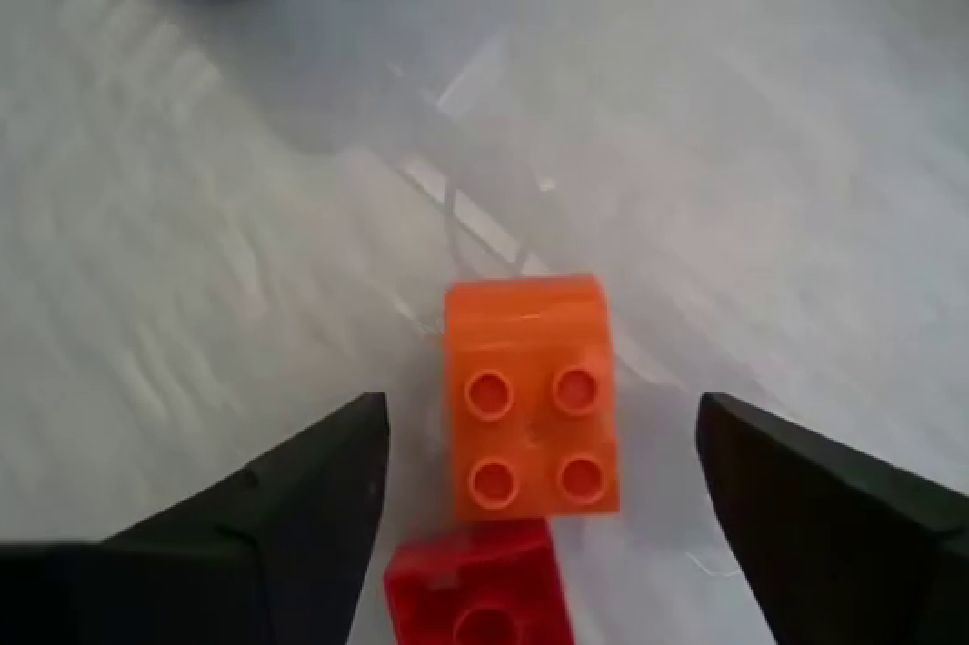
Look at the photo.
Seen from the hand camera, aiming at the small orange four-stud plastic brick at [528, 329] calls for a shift up.
